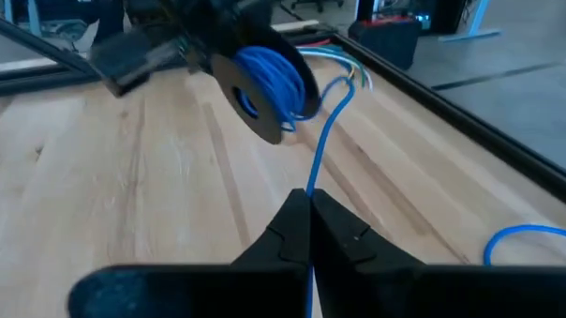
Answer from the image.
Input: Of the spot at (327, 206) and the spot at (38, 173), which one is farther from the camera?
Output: the spot at (38, 173)
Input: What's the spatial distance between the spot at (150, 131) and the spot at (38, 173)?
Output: 13.7 centimetres
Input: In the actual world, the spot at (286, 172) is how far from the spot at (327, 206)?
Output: 26.4 centimetres
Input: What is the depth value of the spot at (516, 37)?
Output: 272.9 centimetres
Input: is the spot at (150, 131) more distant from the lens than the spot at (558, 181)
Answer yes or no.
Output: yes
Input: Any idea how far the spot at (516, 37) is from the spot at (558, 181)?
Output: 324.1 centimetres
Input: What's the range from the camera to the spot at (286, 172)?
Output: 35.3 centimetres
